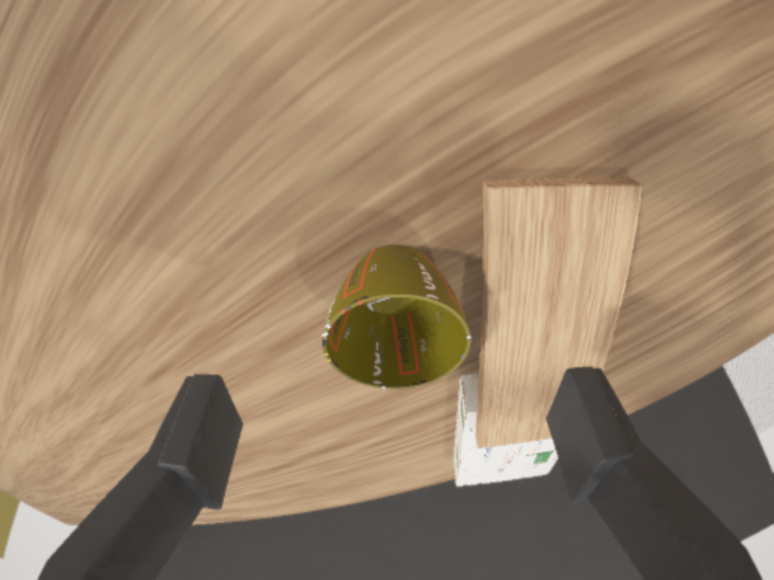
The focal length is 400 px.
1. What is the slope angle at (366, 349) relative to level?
78°
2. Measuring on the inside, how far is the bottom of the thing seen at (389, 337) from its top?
3.0 cm
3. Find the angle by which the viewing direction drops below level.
47°
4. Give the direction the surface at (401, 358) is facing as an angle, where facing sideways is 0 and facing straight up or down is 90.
11°
